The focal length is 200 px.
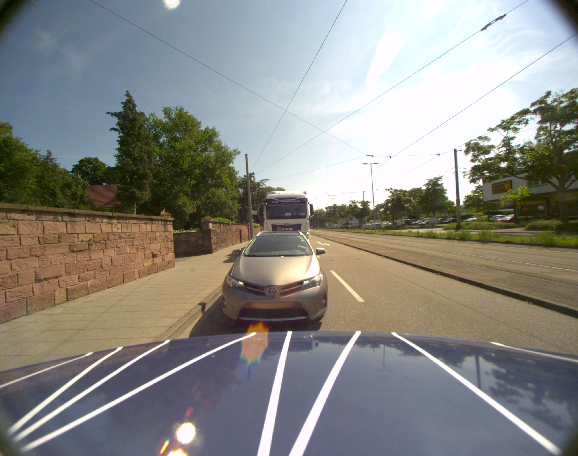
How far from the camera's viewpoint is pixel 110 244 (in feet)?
17.4

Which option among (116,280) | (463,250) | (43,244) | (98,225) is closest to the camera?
(43,244)

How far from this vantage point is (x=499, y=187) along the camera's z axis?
27.3m

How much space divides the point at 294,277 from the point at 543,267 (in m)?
8.21

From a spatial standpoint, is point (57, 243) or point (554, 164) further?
point (554, 164)

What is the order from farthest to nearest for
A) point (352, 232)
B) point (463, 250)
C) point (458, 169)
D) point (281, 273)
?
point (352, 232) → point (458, 169) → point (463, 250) → point (281, 273)

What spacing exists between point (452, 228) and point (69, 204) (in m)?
42.3

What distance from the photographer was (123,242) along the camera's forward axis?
5.72m

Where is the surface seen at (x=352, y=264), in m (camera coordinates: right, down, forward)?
(2.65, 1.46, 8.61)

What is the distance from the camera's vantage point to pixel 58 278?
407 cm

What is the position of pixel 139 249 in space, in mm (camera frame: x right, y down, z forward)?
(-4687, 608, 6295)

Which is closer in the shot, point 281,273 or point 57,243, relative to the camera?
point 281,273

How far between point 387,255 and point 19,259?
11857 millimetres

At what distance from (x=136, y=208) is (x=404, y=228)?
1603 inches

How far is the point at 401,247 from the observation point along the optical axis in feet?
43.5

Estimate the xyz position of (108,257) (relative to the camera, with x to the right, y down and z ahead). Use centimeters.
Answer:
(-466, 71, 520)

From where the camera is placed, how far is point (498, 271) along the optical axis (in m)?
6.13

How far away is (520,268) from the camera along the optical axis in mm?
6262

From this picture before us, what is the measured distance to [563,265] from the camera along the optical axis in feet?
20.8

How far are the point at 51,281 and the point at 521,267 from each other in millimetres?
12235

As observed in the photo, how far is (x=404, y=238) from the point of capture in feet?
62.5

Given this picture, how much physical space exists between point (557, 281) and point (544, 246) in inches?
249

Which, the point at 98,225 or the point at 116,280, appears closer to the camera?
the point at 98,225
